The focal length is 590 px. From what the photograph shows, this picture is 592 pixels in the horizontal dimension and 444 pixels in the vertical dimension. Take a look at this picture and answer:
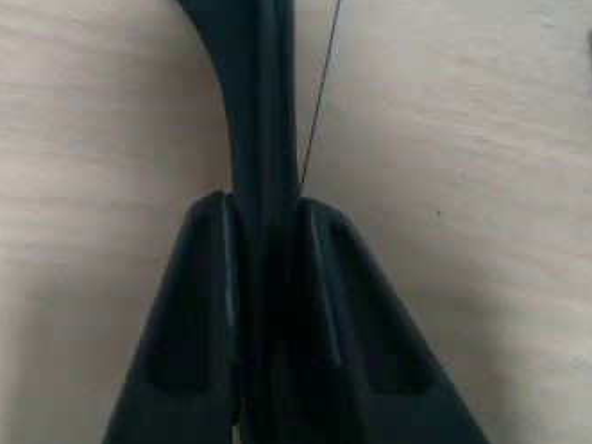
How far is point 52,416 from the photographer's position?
0.140 meters

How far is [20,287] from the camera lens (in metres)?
0.150

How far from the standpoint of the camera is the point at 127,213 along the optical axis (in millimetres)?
157

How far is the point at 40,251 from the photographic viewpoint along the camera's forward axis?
15.2 cm

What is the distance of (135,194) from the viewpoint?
0.158 metres

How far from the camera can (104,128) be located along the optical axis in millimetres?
159

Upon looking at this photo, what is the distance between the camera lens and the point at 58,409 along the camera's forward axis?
0.461 feet
